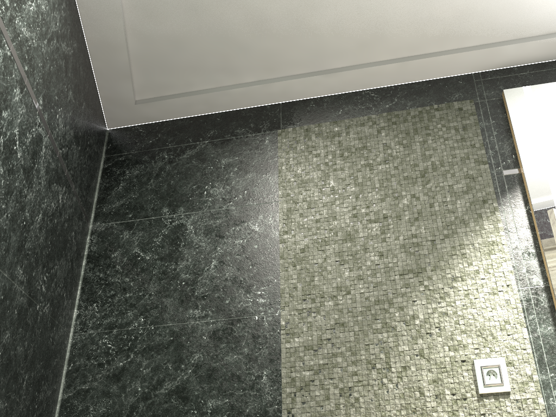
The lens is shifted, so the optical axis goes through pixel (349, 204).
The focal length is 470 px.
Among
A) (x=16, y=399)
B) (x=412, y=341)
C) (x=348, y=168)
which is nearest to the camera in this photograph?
(x=16, y=399)

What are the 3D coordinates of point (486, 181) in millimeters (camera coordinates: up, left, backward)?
(113, -651, -2245)

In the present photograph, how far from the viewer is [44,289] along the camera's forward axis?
1827mm

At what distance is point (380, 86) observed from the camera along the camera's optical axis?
2.57m

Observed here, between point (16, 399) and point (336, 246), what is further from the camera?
point (336, 246)

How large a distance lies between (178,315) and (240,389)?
0.47m

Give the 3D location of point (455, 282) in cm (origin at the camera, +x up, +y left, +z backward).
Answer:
(-34, -47, -207)

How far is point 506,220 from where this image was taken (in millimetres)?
2154

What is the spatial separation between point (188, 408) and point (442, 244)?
4.33 ft

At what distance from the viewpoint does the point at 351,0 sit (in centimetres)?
208

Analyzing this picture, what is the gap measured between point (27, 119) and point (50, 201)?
0.41m

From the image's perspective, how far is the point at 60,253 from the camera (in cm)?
200

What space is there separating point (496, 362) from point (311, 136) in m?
1.40

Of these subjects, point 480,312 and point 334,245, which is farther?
point 334,245

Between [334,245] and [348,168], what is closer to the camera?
[334,245]

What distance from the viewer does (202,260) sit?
2317mm

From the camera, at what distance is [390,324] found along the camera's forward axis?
2.05 m

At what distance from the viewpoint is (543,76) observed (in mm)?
2438

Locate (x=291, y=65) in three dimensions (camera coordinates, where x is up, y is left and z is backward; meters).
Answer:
(0.71, 0.29, -2.43)

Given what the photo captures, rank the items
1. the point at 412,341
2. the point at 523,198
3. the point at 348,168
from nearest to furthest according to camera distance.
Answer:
the point at 412,341 < the point at 523,198 < the point at 348,168

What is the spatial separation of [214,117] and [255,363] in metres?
1.37

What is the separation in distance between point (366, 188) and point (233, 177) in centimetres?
71

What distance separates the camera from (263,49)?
231 cm
